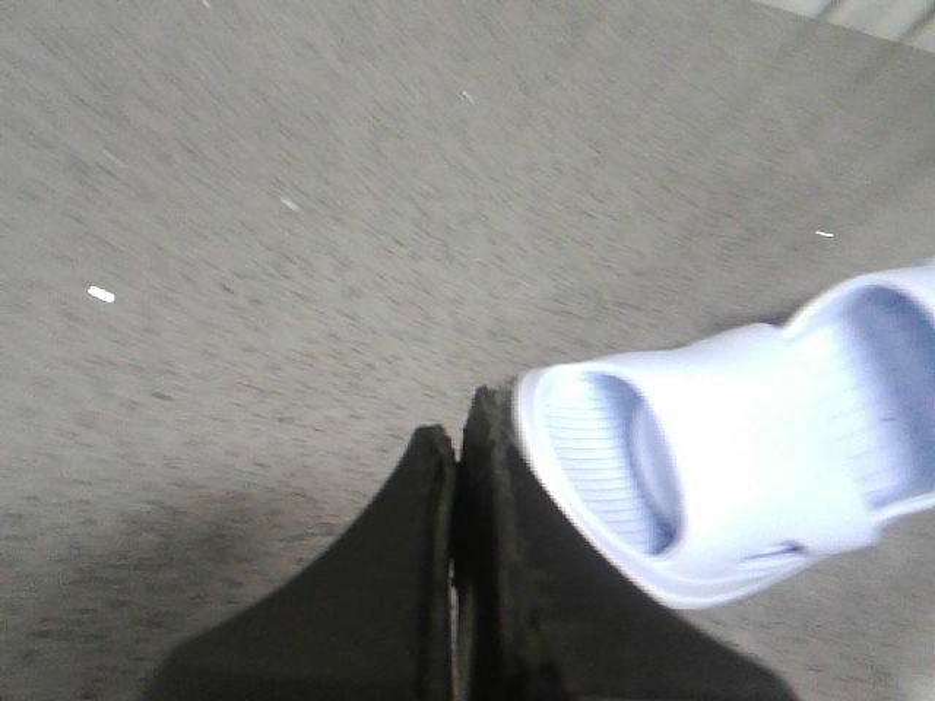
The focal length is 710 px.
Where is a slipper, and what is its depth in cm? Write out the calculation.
Location: (748, 453)
Endpoints: (721, 335), (790, 575)
Apparent size = sqrt((790 - 721)**2 + (575 - 335)**2) = 250 px
Physical size ~ 9.8 cm
Depth = focal length * physical size / apparent size = 710 * 9.8 / 250 = 27.8 cm
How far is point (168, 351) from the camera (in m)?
0.254
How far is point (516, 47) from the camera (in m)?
0.438
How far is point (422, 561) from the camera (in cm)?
7.8
